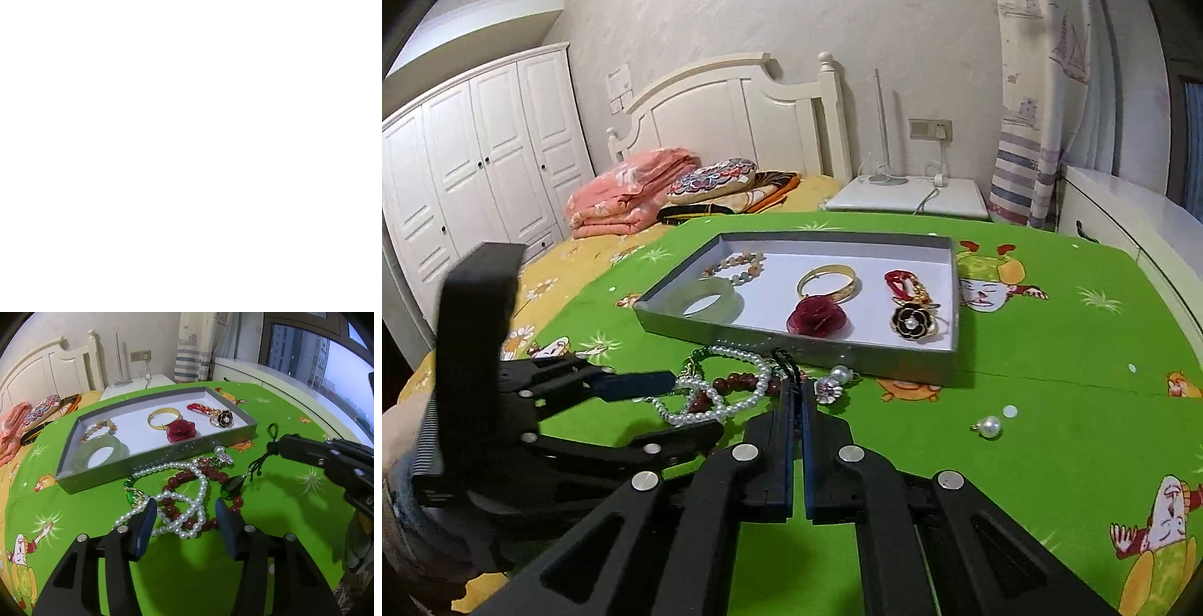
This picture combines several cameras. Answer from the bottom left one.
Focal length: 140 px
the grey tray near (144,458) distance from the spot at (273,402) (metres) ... 0.411
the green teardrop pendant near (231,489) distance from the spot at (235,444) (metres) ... 0.096
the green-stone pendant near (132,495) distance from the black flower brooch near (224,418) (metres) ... 0.177
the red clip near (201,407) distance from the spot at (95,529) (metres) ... 0.258
